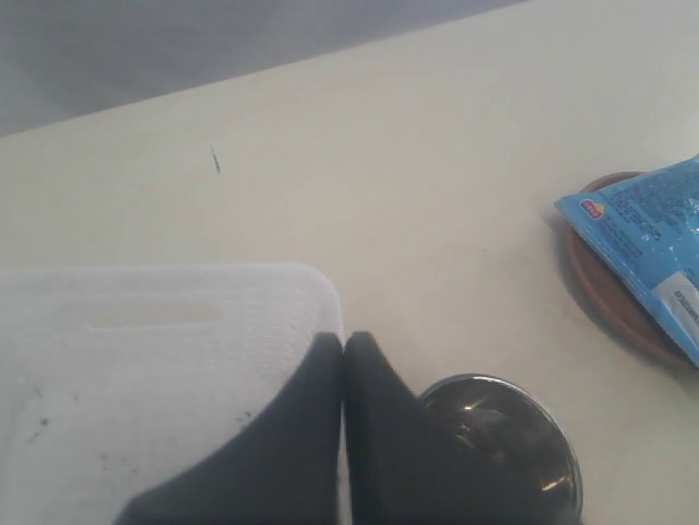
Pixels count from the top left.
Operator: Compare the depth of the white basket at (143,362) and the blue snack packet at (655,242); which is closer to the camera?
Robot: white basket
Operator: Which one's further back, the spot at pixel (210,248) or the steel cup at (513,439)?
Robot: spot at pixel (210,248)
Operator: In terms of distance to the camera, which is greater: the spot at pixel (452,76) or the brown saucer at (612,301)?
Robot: spot at pixel (452,76)
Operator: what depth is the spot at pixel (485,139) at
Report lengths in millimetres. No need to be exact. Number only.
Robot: 406
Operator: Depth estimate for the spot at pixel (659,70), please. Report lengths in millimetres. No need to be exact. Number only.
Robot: 491
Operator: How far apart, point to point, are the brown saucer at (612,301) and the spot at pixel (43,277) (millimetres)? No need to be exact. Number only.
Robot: 294
